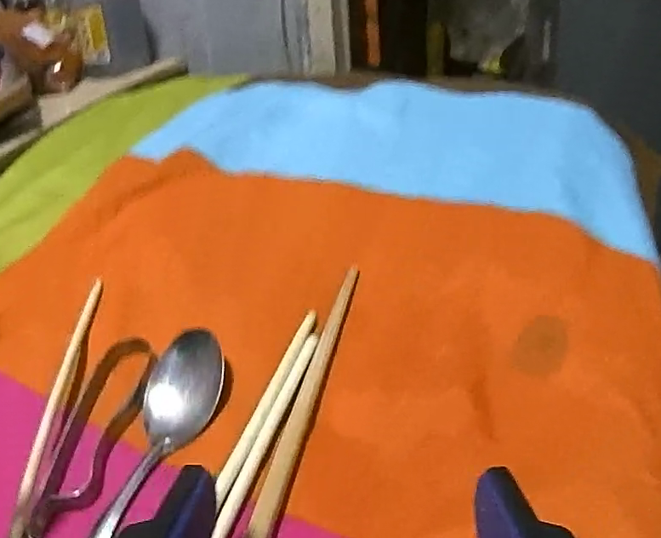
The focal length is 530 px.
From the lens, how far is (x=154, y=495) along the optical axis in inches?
5.99

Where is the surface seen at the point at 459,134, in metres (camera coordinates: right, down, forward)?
(0.087, -0.094, 0.344)

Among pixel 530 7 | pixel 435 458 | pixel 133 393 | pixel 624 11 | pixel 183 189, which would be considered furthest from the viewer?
pixel 530 7

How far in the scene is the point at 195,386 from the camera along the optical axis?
178mm

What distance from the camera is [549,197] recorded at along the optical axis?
0.898 ft

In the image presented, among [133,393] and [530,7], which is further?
[530,7]

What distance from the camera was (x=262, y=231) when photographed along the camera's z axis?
276 mm

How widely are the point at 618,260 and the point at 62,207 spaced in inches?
13.41

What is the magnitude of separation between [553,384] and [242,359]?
119 millimetres

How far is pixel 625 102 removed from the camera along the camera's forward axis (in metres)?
0.916

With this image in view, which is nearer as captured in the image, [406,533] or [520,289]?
[406,533]

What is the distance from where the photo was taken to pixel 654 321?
19.9 centimetres

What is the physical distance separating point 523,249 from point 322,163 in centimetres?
14.4

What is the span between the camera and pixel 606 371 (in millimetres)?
178

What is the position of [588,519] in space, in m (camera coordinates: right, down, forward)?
(0.078, 0.073, 0.130)

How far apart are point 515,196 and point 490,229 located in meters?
0.038

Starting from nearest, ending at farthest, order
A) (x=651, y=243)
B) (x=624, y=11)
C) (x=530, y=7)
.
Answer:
(x=651, y=243)
(x=624, y=11)
(x=530, y=7)

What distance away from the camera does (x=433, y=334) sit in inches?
7.98

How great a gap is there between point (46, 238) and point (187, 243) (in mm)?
107

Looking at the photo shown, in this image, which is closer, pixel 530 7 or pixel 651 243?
pixel 651 243

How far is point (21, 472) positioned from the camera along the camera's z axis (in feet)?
0.522

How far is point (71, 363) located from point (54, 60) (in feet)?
2.302

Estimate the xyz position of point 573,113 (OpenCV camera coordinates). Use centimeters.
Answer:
(18.9, -12.8, 37.0)
